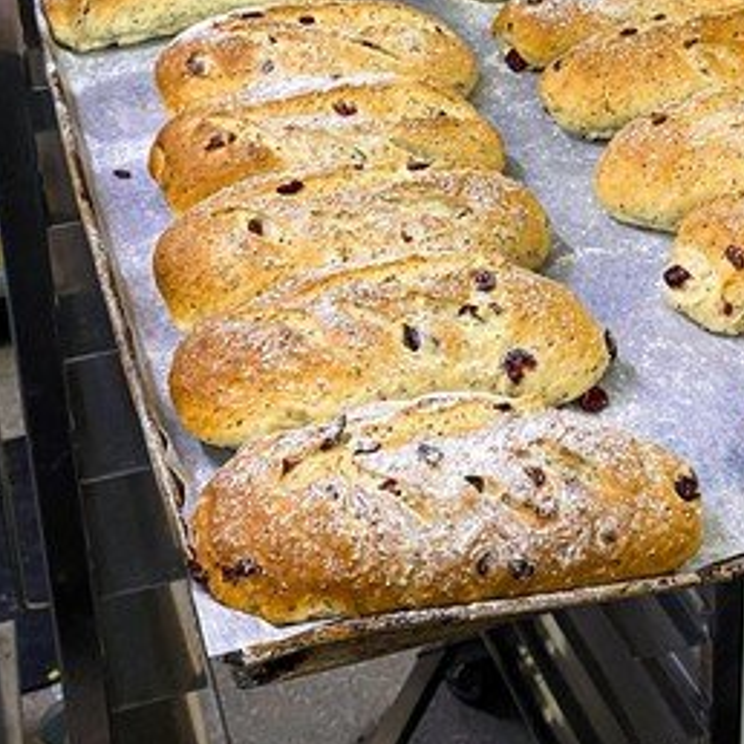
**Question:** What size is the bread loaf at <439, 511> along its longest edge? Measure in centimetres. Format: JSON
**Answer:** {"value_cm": 17.7}

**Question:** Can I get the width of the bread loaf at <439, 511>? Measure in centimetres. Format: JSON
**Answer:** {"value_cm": 7.3}

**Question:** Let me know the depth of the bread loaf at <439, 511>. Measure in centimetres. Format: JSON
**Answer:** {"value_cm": 73.6}

